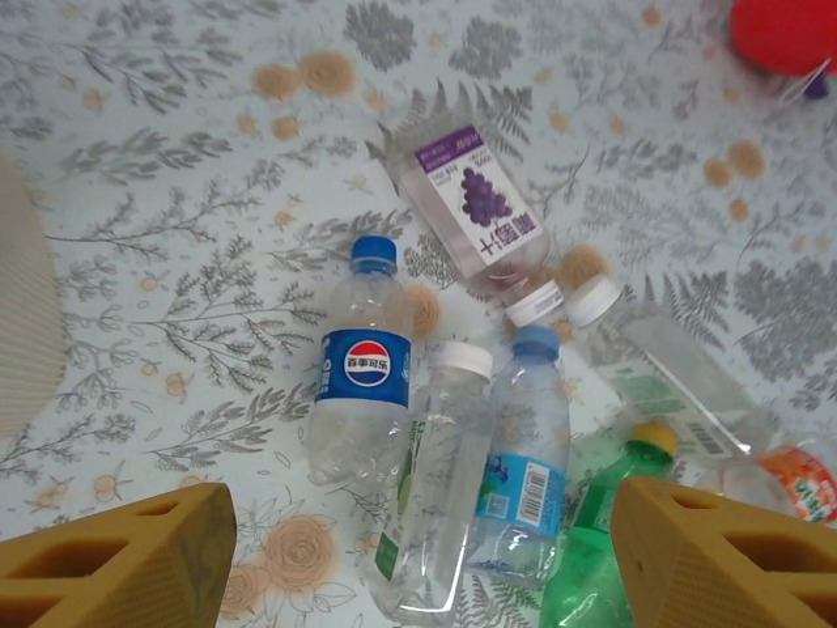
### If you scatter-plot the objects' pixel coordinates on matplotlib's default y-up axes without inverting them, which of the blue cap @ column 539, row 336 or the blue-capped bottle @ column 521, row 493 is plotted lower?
The blue cap

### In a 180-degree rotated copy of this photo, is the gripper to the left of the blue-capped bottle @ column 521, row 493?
No

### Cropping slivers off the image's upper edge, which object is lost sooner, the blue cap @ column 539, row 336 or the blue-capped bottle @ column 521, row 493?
The blue cap

